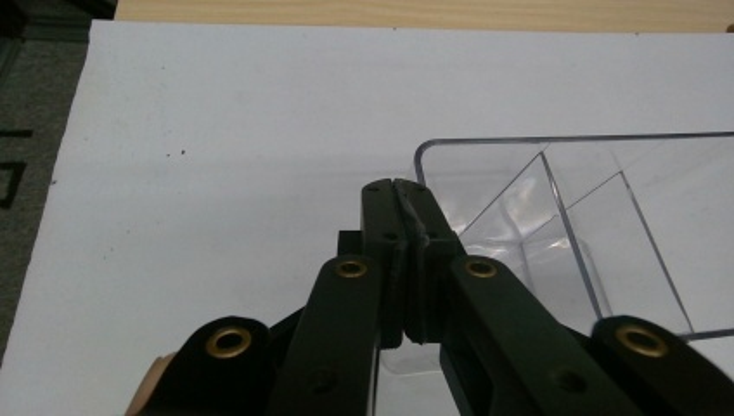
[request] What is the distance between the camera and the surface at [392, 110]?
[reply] Around 9.5 in
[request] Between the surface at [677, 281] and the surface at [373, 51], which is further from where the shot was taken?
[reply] The surface at [373, 51]
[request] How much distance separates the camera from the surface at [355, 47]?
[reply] Around 10.2 in
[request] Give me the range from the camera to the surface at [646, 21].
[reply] Around 13.2 in
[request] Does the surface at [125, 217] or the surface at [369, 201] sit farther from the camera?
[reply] The surface at [125, 217]
